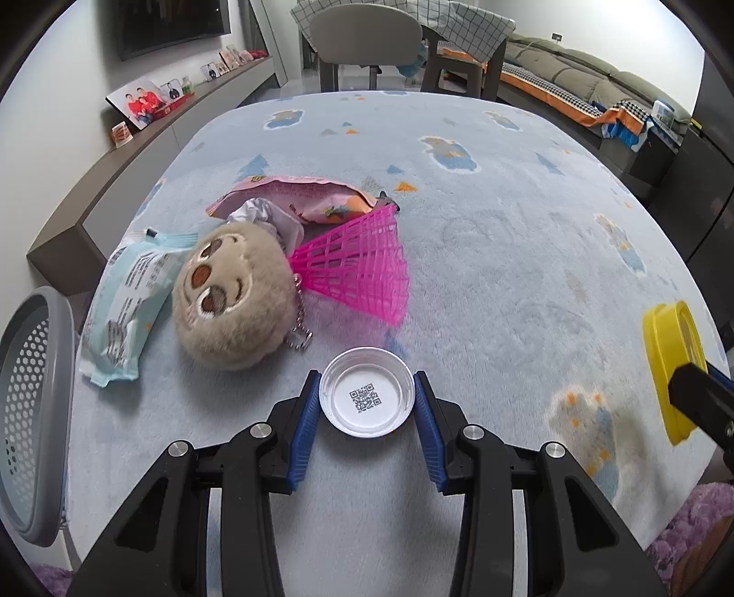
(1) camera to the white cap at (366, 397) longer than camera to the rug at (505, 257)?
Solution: Nope.
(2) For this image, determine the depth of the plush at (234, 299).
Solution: 10.5cm.
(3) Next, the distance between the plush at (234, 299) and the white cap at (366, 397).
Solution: 6.9cm.
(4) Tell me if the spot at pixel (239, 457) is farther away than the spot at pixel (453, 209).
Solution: Nope.
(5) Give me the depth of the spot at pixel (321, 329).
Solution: 14.5cm.
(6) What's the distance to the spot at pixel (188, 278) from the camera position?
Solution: 11.3cm.
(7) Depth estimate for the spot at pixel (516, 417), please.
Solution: 11.9cm.
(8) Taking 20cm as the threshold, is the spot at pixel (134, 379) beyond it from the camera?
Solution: Nope.
